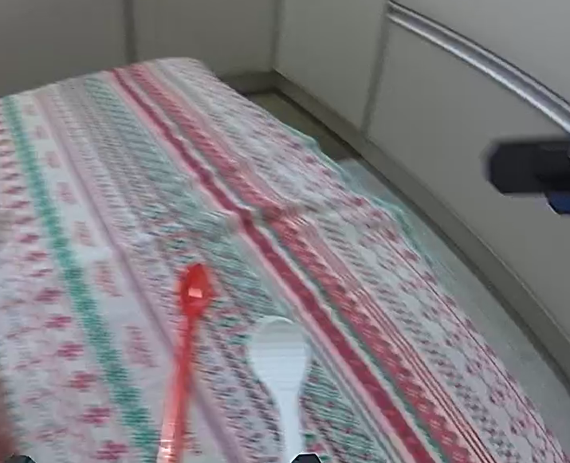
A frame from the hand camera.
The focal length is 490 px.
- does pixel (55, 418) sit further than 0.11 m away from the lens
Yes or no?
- Yes.
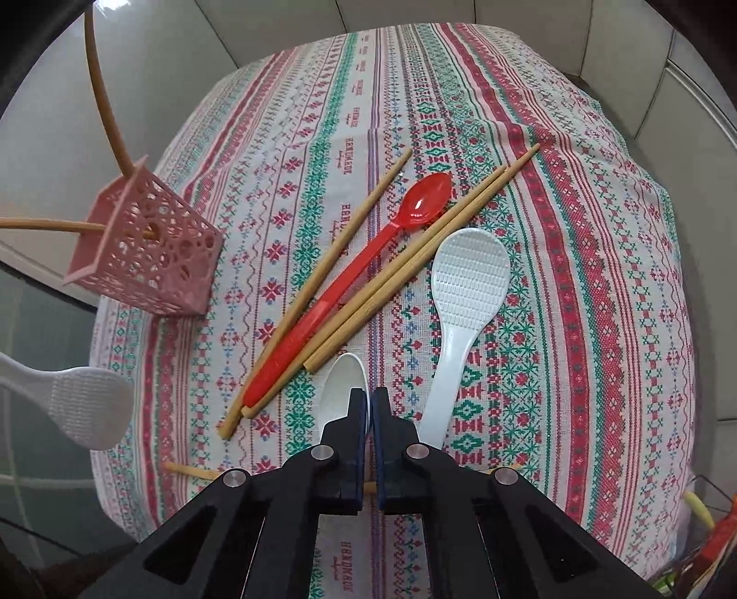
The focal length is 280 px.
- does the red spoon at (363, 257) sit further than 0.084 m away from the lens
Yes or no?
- Yes.
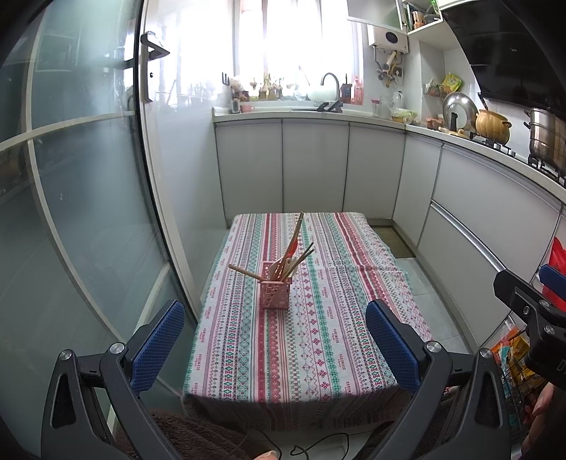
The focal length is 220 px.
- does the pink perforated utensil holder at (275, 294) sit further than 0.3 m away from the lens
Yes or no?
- Yes.
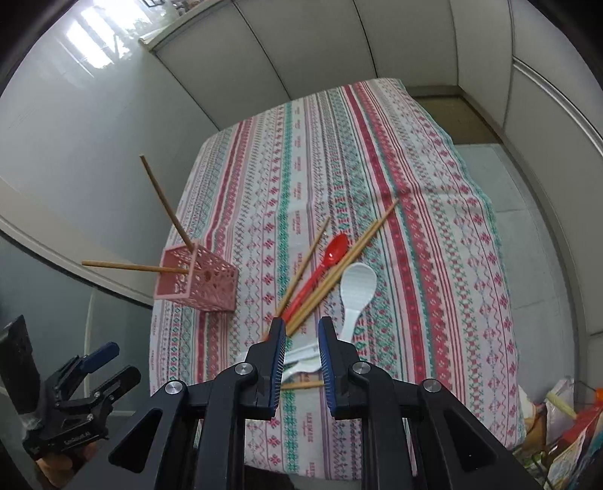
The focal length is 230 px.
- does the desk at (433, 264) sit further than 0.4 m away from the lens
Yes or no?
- No.
